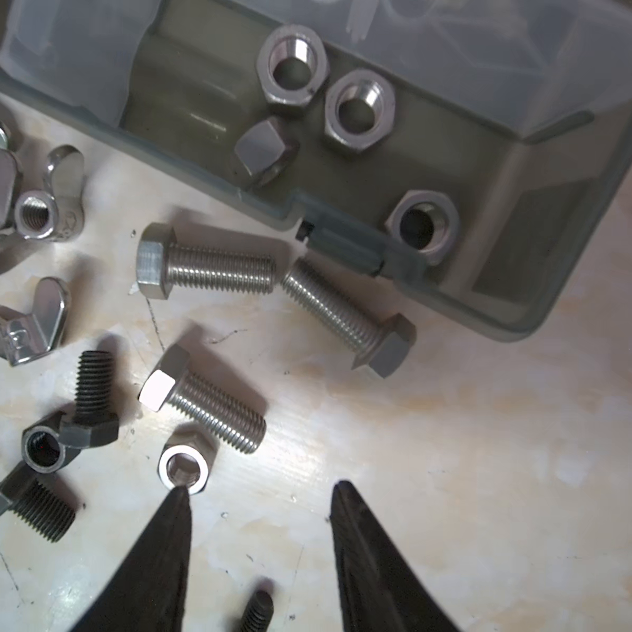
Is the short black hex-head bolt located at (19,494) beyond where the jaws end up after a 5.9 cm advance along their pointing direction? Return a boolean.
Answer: False
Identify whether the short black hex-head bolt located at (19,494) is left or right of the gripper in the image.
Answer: Left.
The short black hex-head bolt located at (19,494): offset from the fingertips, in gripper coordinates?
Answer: Left by 10.2 cm / down by 4.2 cm / forward by 3.5 cm.
